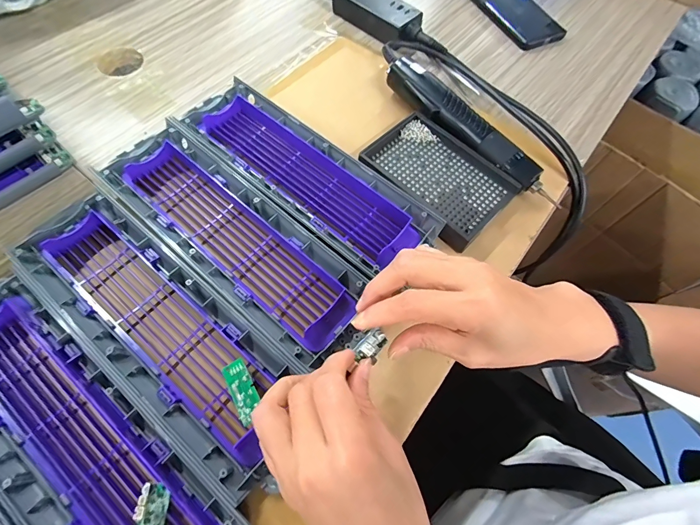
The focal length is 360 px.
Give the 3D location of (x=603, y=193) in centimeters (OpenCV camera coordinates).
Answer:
(56.4, -15.5, 80.3)

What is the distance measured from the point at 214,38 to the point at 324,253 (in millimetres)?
356

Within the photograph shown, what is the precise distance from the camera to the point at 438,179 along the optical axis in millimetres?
356

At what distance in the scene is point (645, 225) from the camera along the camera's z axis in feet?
2.601

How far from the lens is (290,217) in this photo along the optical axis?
309mm

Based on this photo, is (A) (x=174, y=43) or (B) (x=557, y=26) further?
(B) (x=557, y=26)

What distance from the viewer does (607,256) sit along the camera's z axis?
0.903 meters

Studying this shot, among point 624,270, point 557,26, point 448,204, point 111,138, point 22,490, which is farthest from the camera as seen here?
point 624,270

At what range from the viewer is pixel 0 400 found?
25.3cm

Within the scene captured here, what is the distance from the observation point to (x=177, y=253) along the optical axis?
0.289 m

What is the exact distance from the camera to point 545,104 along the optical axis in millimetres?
445

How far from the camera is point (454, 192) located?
0.352 m

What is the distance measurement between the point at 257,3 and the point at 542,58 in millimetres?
402

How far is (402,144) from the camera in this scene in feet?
1.221

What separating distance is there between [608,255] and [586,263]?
60 millimetres

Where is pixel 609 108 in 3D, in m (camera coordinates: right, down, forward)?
(0.337, -0.201, 0.469)

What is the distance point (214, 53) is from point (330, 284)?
348 millimetres

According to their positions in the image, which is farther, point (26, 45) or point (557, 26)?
point (557, 26)

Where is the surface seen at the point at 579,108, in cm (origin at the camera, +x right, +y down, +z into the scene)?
(28.3, -19.1, 44.5)

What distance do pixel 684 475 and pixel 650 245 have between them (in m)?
0.565

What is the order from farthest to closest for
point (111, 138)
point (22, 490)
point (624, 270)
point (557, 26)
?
point (624, 270) > point (557, 26) > point (111, 138) > point (22, 490)

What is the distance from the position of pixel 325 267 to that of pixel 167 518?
7.81 inches
